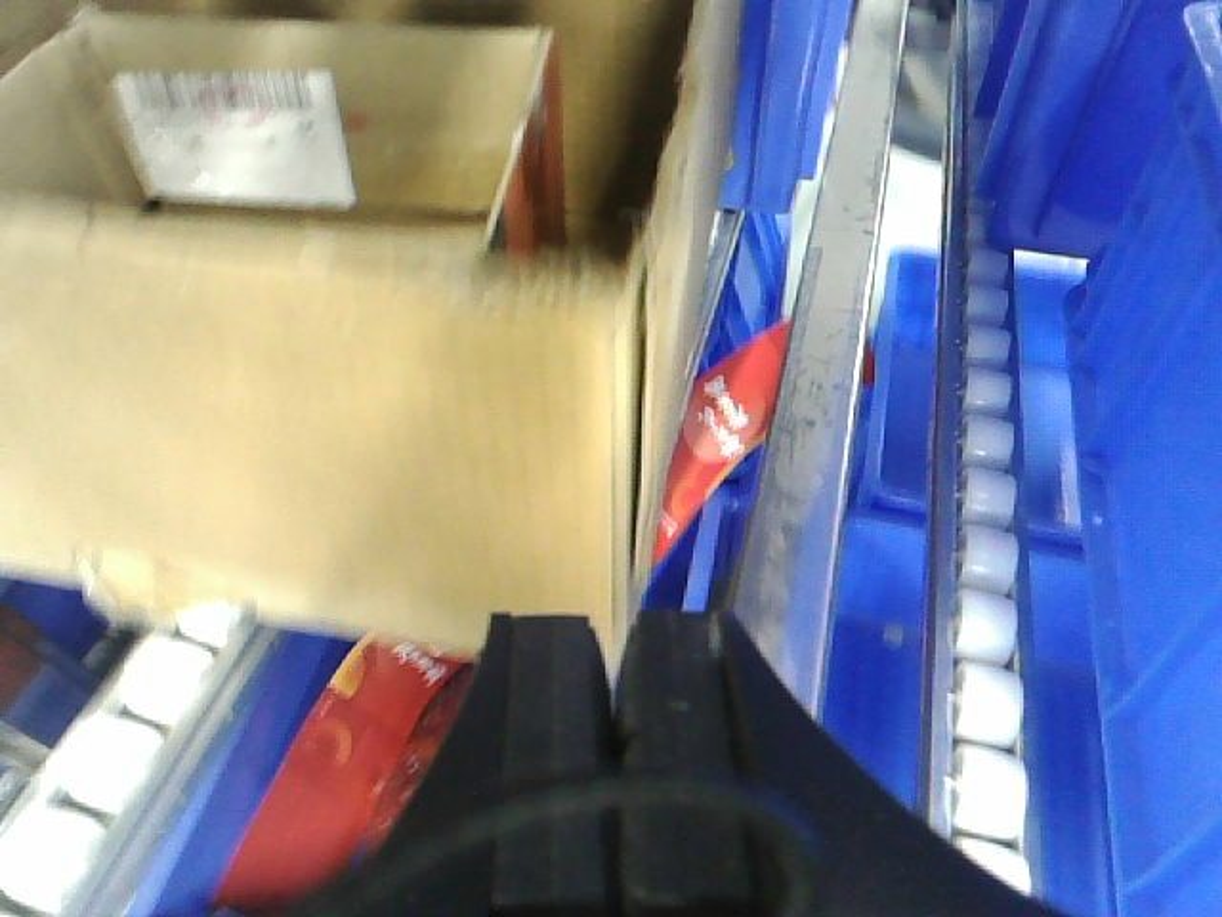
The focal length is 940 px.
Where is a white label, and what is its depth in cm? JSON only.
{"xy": [230, 134], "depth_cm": 40.5}
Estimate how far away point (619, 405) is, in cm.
24.3
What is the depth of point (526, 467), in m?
0.255
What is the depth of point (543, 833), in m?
0.078
